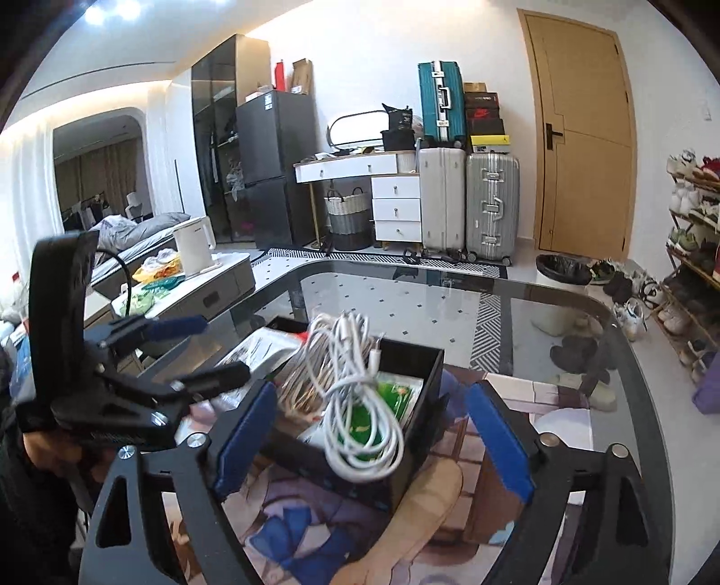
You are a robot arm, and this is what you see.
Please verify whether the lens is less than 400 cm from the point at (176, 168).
Yep
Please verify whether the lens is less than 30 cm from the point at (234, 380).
Yep
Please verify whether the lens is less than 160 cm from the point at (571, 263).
Yep
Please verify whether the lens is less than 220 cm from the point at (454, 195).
Yep
